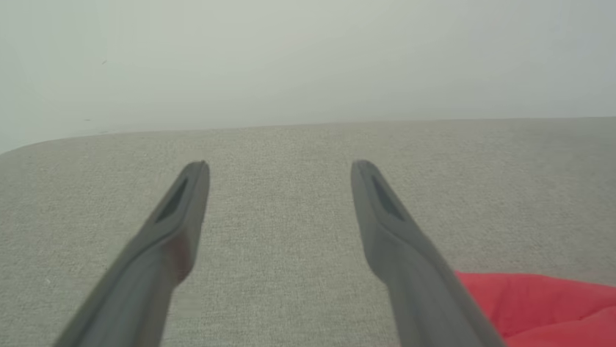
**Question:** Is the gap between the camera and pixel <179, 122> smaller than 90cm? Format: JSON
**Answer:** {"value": true}

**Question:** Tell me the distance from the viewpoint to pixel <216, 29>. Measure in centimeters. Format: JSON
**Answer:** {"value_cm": 58.7}

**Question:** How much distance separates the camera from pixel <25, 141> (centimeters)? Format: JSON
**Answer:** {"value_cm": 68.4}

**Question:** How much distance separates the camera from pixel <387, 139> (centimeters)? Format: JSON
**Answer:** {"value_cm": 44.9}

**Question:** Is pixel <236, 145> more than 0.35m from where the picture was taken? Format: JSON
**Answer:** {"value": true}

